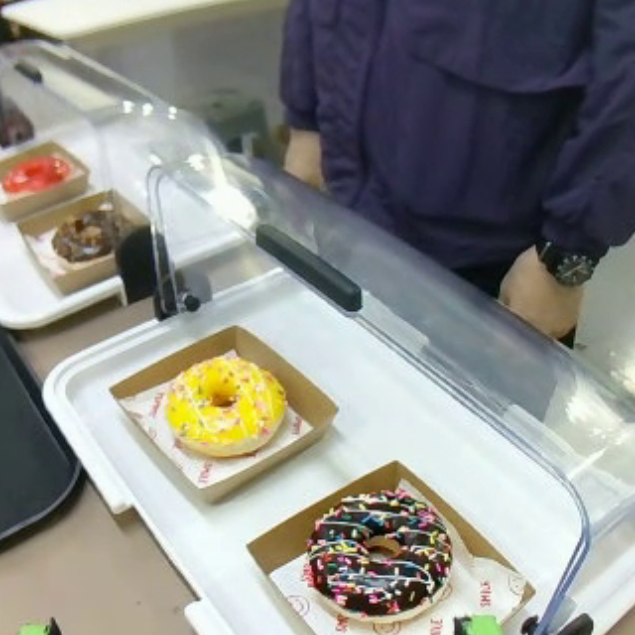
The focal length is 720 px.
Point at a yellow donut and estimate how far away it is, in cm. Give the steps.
Pixel: (227, 403)
Opposite edges: (165, 406), (284, 406)
Size in pixels = 284 - 165 = 119 px
True size ≈ 9.3 cm
Distance = focal length · true size / size in pixels = 720 · 9.3 / 119 = 56.3 cm
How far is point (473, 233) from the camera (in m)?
0.756
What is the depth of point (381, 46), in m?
0.686
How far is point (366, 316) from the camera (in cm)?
38.6
